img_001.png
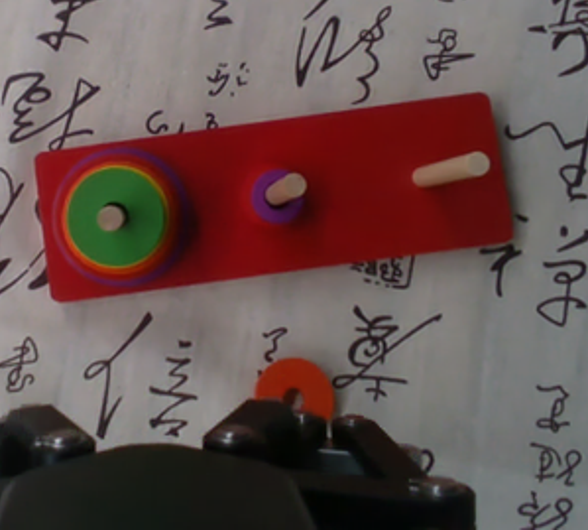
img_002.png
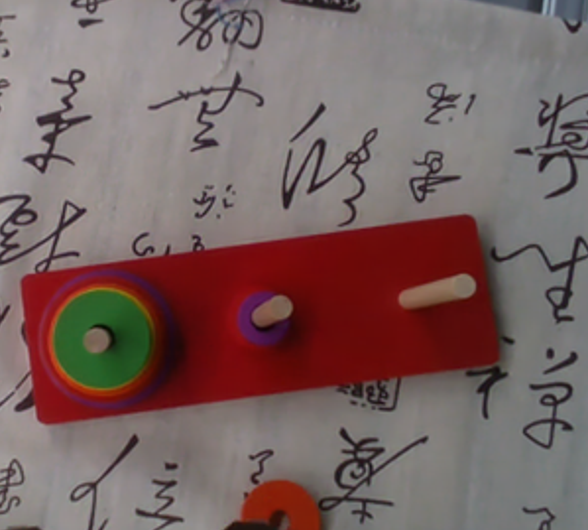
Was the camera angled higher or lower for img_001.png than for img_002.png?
Lower

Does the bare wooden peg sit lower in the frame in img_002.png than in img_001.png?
Yes

